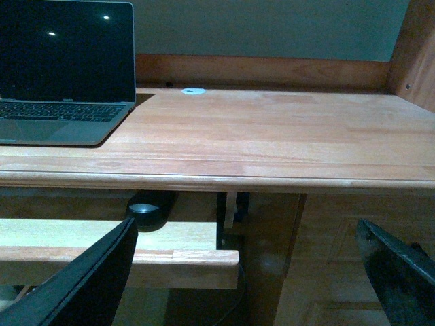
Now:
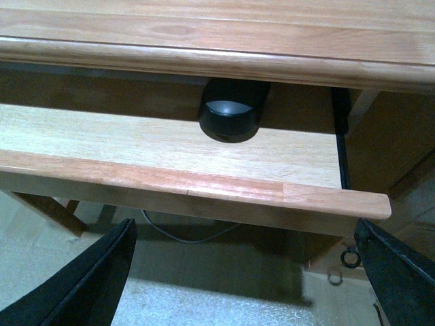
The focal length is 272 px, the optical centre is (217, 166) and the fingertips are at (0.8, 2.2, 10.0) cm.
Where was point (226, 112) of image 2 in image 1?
[142, 210]
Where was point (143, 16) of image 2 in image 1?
[92, 157]
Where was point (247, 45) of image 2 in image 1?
[151, 170]
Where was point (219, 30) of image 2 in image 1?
[136, 164]
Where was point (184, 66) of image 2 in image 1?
[114, 183]
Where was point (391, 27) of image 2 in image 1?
[231, 159]
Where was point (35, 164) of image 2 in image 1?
out of view
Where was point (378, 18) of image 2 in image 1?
[225, 155]
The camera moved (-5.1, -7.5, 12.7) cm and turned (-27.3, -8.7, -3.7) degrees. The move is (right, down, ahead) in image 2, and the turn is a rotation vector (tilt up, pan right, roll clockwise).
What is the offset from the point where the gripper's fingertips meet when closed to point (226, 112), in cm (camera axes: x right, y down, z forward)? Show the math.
Same point in image 1: (142, 210)
Lens distortion: small
Without the rotation = (142, 210) rotated by (27.3, 8.7, 3.7) degrees = (185, 74)
Parallax in x = 185 − 226 = -41 px
Pixels from centre = 185 − 217 = -32 px
Depth = (focal length × move right − pixels from centre × move ahead) / parallax = (272 × (-5.1) − (-32) × 12.7) / (-41) = (-1387.2 − (-406.4)) / (-41) = -980.8 / (-41) = 23.9 cm
Right of the camera = (x − centre x) × depth / focal length = (226 − 217) × 23.9 / 272 = 0.8 cm
Down from the camera = (y − centre y) × depth / focal length = (112 − 166) × 23.9 / 272 = -4.7 cm
Offset = (right, down, depth) − fingertips = (0.8, -4.7, 23.9) − (0.8, 2.2, 10.0) = (0.0, -6.9, 13.9) cm
Is that point where the fingertips would close? no
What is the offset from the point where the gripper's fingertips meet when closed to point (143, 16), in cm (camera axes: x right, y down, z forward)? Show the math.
Same point in image 1: (92, 157)
Lens distortion: small, but the parallax is too slight for a reliable depth
Estimated depth ≈ 22.5 cm
Right of the camera ≈ -6.2 cm
Down from the camera ≈ -12.6 cm
Offset = (right, down, depth) − fingertips = (-6.2, -12.6, 22.5) − (0.8, 2.2, 10.0) = (-7.0, -14.8, 12.5) cm
Is that point where the fingertips would close? no
